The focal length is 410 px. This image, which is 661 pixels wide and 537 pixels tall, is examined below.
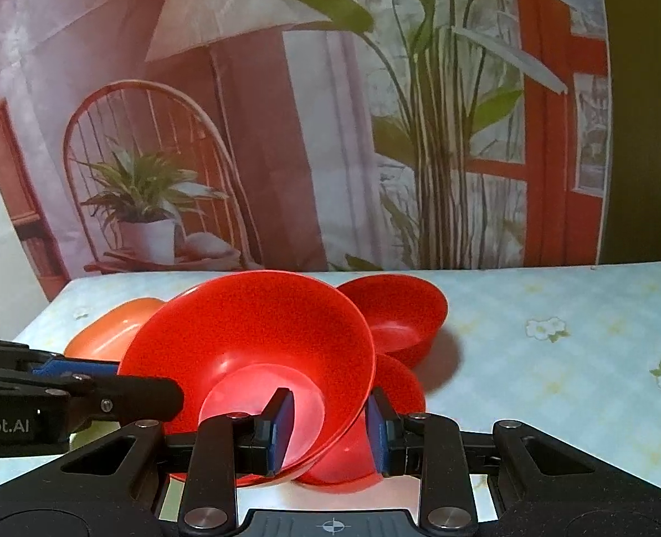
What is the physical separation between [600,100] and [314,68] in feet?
1.14

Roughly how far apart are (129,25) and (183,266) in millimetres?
428

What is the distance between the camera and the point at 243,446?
3.53 inches

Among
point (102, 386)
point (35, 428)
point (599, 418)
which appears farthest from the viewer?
point (599, 418)

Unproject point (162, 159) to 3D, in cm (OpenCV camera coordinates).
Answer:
(-26.7, -17.7, 61.2)

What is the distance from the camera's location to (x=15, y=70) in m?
0.59

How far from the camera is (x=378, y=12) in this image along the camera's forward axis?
41.7 cm

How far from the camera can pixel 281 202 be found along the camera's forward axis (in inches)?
23.58

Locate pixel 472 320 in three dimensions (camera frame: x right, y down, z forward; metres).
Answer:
(0.142, 0.051, 0.398)

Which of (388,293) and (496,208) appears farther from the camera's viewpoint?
(496,208)

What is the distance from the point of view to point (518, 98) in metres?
0.42

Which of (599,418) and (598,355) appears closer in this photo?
(599,418)

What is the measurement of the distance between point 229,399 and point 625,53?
0.53 meters

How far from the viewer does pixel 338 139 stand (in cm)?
52.0

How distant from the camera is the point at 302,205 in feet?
1.94

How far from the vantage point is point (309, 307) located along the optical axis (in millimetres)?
192

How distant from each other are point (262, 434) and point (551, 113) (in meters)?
0.47

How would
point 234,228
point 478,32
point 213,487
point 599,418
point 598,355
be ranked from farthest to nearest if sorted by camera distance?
point 234,228, point 478,32, point 598,355, point 599,418, point 213,487

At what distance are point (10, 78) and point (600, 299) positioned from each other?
108.2 cm

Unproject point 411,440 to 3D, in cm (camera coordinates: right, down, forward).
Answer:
(2.0, 4.2, 9.4)

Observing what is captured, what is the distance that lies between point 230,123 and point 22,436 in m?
0.53

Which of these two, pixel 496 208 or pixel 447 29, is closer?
pixel 447 29

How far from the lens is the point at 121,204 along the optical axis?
2.263 ft
